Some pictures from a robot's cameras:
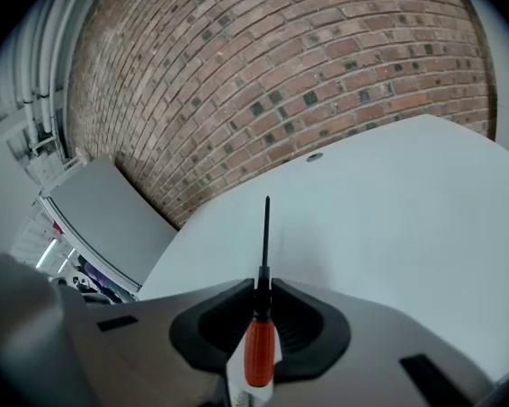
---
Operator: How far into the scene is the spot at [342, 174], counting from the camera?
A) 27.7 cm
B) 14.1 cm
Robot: A
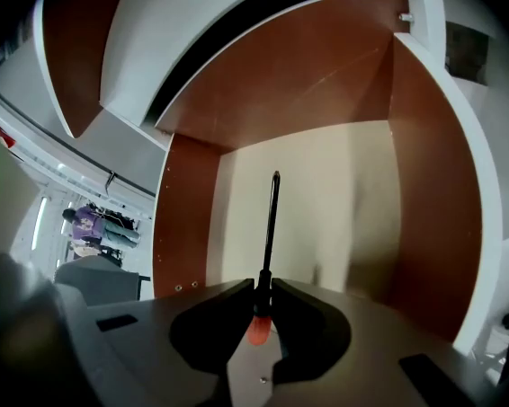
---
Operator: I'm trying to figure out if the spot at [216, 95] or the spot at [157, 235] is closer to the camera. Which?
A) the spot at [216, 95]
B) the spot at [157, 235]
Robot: A
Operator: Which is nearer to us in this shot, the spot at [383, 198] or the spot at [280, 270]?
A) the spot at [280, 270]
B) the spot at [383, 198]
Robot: B
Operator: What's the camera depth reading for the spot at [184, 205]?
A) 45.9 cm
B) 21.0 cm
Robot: B
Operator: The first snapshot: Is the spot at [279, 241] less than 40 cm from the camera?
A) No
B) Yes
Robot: B
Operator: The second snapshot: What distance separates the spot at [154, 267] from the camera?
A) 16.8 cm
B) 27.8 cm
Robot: A
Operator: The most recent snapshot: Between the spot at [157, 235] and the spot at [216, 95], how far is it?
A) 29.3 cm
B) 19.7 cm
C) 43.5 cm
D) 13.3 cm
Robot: B
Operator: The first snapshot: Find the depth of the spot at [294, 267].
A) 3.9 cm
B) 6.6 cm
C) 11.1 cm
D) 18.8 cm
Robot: D
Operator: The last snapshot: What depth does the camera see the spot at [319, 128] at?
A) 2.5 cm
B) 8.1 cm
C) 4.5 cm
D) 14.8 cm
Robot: D
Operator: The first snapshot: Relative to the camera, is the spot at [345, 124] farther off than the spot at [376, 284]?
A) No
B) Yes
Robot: B
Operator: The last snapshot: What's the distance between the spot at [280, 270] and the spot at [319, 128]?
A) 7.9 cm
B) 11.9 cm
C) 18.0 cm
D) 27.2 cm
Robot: C
